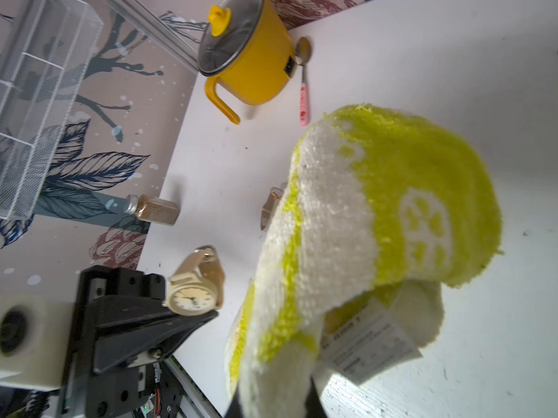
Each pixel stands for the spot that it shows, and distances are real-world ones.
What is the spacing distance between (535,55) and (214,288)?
1.296ft

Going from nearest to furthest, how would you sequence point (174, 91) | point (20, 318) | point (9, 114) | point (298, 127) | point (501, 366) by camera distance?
1. point (20, 318)
2. point (501, 366)
3. point (298, 127)
4. point (9, 114)
5. point (174, 91)

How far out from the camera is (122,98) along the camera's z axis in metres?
0.646

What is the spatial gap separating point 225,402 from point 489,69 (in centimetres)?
58.4

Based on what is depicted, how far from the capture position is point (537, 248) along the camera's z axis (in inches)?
8.91

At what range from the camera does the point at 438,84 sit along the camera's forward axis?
1.012 feet

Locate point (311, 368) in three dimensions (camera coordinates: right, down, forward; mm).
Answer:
(8, 39, 62)

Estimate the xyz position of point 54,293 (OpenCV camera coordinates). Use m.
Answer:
(-0.591, 0.208, 0.611)

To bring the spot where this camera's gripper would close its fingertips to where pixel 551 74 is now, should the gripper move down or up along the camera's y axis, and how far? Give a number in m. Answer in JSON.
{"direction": "up", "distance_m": 0.180}

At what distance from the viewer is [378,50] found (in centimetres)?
37.1

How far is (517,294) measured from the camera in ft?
0.748

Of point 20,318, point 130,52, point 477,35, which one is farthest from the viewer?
point 130,52

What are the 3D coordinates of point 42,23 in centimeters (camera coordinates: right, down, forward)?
(-48.9, -35.8, 47.1)

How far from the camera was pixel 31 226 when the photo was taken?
0.556 meters

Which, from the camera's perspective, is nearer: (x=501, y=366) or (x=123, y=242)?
(x=501, y=366)

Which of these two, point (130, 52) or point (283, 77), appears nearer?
point (283, 77)

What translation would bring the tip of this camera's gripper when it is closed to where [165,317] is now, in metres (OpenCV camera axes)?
(-0.082, 0.024, 0.075)

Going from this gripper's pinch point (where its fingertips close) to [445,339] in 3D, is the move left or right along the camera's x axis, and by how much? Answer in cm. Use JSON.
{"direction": "right", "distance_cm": 17.7}

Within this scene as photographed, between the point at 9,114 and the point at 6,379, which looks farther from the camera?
the point at 9,114

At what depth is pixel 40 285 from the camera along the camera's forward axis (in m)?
0.588

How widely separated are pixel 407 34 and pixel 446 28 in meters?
0.049

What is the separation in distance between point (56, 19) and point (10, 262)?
51.8cm

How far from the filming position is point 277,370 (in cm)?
5.8

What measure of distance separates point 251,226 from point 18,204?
19.23 inches

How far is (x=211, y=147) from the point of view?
0.589 meters

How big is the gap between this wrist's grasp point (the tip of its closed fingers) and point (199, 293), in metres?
0.083

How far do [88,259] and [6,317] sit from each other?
682mm
